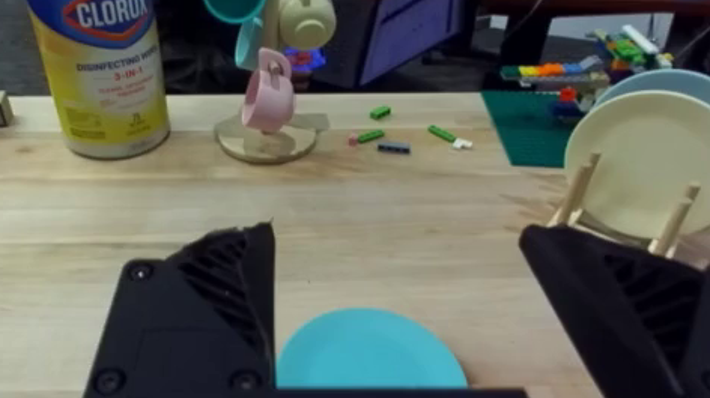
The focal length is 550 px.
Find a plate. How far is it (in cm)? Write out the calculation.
Position in the image: (668, 144)
Edges: (646, 92), (663, 228)
Span in the image = √((663 - 646)² + (228 - 92)²) = 137 px
Actual span ≈ 10.5 cm
Depth = focal length · actual span / span in the image = 550 · 10.5 / 137 = 42.2 cm
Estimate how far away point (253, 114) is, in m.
0.49
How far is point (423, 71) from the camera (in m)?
2.73
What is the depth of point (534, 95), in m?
0.65
